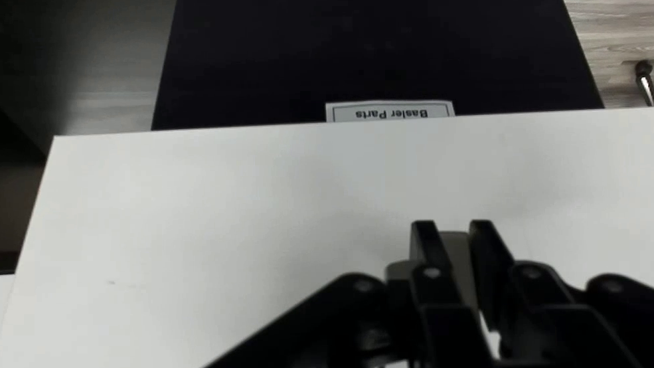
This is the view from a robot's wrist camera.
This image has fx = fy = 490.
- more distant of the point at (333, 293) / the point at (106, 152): The point at (106, 152)
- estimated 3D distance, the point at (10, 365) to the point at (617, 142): 10.1 inches
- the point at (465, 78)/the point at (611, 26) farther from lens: The point at (611, 26)
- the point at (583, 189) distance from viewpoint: 7.9 inches
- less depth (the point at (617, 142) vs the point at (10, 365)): The point at (10, 365)
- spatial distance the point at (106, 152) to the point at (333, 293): 5.8 inches
